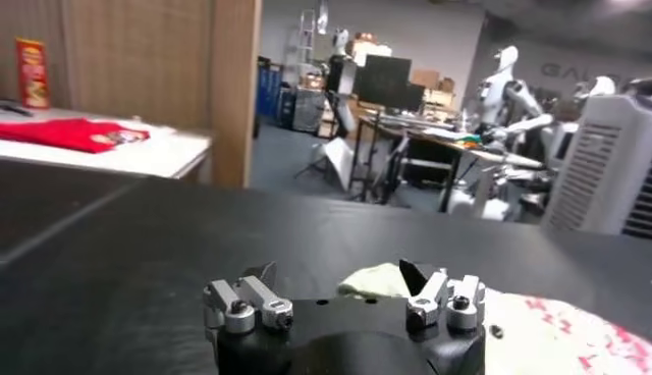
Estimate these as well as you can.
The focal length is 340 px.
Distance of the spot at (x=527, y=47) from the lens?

Around 6.38 m.

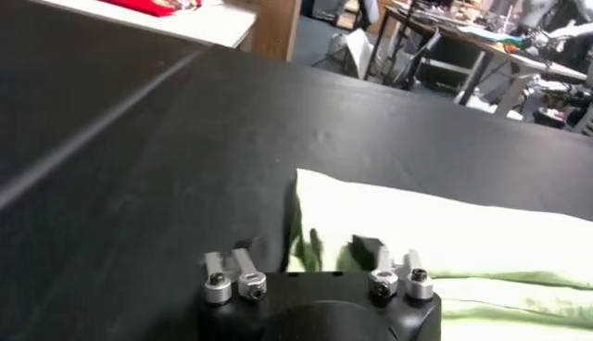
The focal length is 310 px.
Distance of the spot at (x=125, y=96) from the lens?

Around 0.36 m.

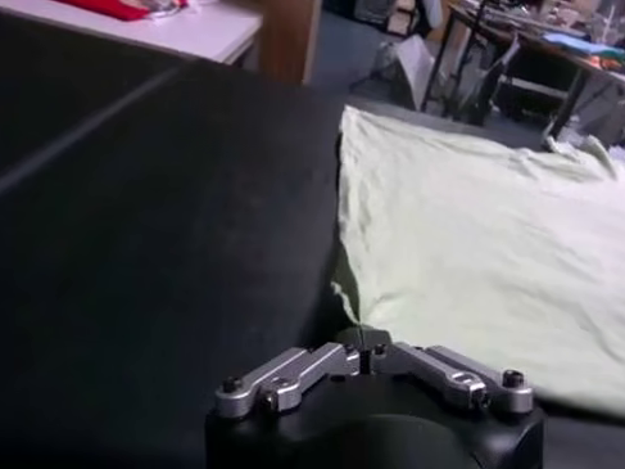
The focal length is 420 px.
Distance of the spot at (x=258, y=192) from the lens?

Around 0.39 m.

